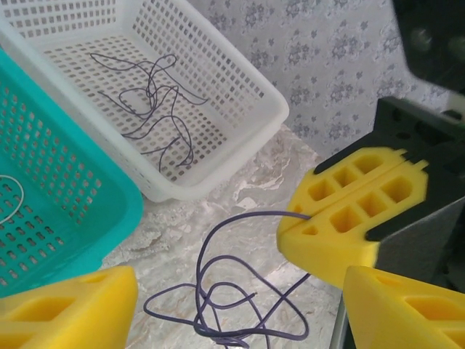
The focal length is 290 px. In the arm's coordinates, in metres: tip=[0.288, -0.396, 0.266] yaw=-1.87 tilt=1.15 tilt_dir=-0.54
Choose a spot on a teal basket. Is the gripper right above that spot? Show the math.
Teal basket: at (81, 207)
Where the gripper would land: below the image
Gap right in the image ~ -0.069 m
Gap up in the image ~ 0.112 m
Image right, in the arm's axes = (cos(yaw), sin(yaw)) = (cos(-1.87), sin(-1.87)) = (-0.295, -0.956)
Image up, in the arm's axes = (-sin(yaw), cos(yaw)) = (0.956, -0.295)
Move = gap right * image right + gap up * image up = -0.069 * (-0.295, -0.956) + 0.112 * (0.956, -0.295) = (0.127, 0.033) m
New position = tip + move = (0.288, -0.396) + (0.127, 0.033) = (0.415, -0.363) m
Length of the move = sqrt(0.127**2 + 0.033**2) = 0.131 m
Lined up (within 0.02 m)? 0.131 >= 0.02, so no
